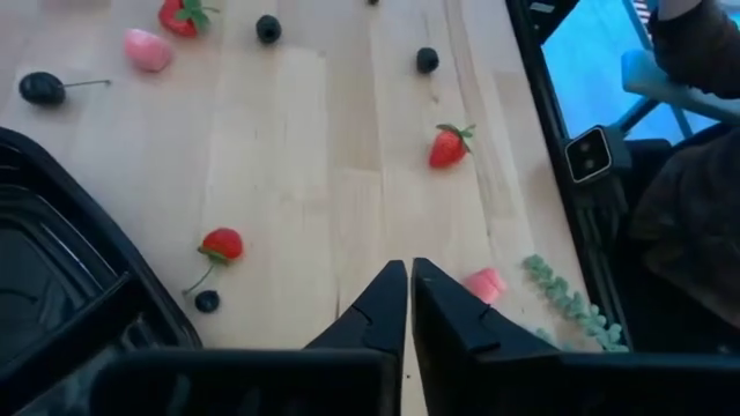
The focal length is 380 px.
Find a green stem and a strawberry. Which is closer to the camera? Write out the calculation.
Green stem: at (186, 292), depth ≈ 25.7 cm
Strawberry: at (451, 148), depth ≈ 33.6 cm
Depths: 25.7 < 33.6
Closer to the camera: green stem
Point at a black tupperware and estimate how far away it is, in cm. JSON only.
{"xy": [88, 307], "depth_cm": 20.9}
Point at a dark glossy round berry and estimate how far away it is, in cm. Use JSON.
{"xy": [268, 24], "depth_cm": 34.0}
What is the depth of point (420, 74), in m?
0.395
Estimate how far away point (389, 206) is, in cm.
32.4
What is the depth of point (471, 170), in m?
0.363
